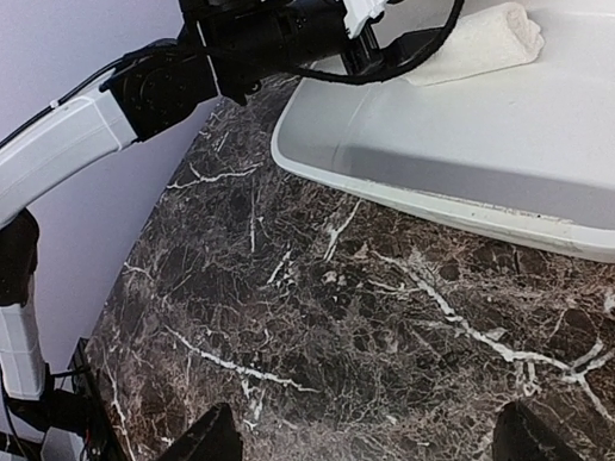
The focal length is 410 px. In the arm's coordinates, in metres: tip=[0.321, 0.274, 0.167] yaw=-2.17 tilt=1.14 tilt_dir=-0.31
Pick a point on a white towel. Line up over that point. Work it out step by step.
White towel: at (491, 39)
Where the gripper would land: (515, 441)
Offset right in the picture: about 0.057 m (measured parallel to the ground, though from here the point appears left of the landing spot)
Offset up in the picture: about 0.298 m
Picture right, in the arm's axes = (cos(yaw), sin(yaw)) = (cos(-2.17), sin(-2.17)) = (-0.564, -0.826)
Picture up, in the arm's axes = (-sin(yaw), cos(yaw)) = (0.826, -0.564)
Move = offset right * picture right + offset up * picture up = 0.057 * (-0.564, -0.826) + 0.298 * (0.826, -0.564) = (0.214, -0.215) m
Target = tip + move = (0.321, 0.274) + (0.214, -0.215) = (0.535, 0.059) m
Distance to move = sqrt(0.214^2 + (-0.215)^2) = 0.303 m
Lined up before moving (within 0.02 m)? 0.303 >= 0.02, so no
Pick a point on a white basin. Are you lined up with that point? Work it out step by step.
White basin: at (592, 153)
Where the gripper would land: (515, 441)
Offset right in the picture: about 0.094 m
Offset up in the picture: about 0.173 m
Picture right, in the arm's axes = (cos(yaw), sin(yaw)) = (cos(-2.17), sin(-2.17)) = (-0.564, -0.826)
Picture up, in the arm's axes = (-sin(yaw), cos(yaw)) = (0.826, -0.564)
Move = offset right * picture right + offset up * picture up = 0.094 * (-0.564, -0.826) + 0.173 * (0.826, -0.564) = (0.090, -0.175) m
Target = tip + move = (0.321, 0.274) + (0.090, -0.175) = (0.411, 0.099) m
Distance to move = sqrt(0.090^2 + (-0.175)^2) = 0.197 m
Lined up (within 0.02 m)? 0.197 >= 0.02, so no
